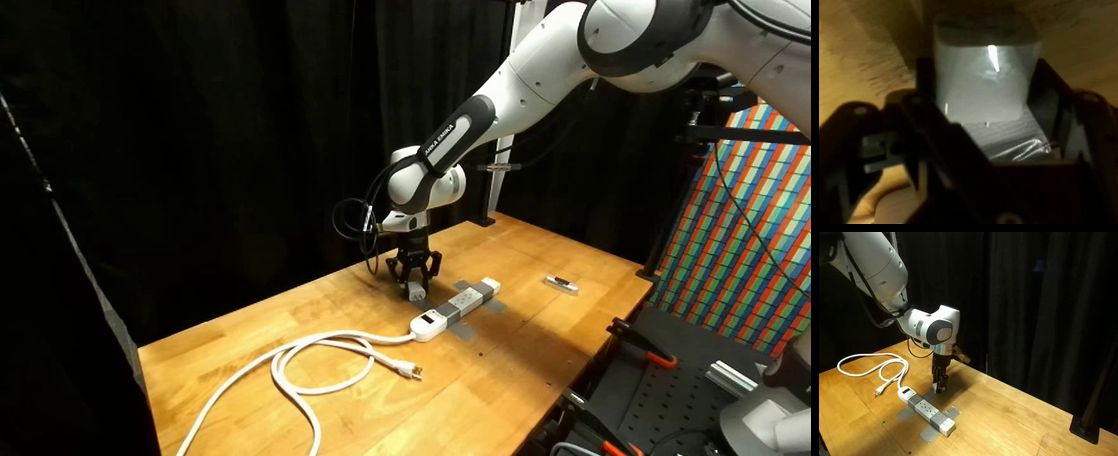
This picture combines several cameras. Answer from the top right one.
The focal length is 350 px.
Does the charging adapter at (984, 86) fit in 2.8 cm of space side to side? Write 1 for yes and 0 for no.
0

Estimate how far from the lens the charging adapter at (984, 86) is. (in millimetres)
143 mm

